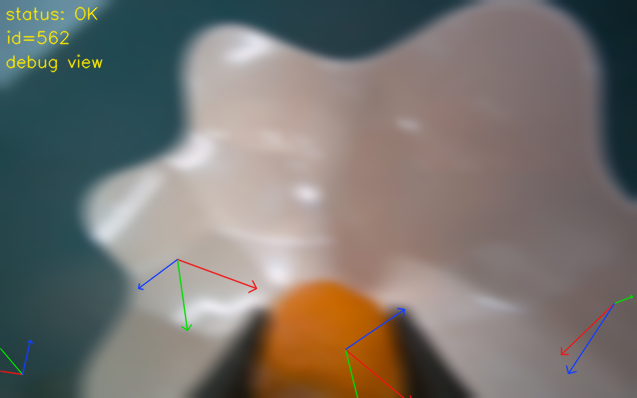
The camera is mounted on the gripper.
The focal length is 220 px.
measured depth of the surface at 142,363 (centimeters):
13.0
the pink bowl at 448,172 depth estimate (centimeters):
9.7
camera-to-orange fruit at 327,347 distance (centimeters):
6.6
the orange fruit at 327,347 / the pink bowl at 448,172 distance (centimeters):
8.0
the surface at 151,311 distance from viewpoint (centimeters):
13.3
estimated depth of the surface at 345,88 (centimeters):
11.5
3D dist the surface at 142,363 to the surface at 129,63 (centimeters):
22.3
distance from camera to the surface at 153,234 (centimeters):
13.1
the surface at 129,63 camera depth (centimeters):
19.8
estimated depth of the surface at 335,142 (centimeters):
12.1
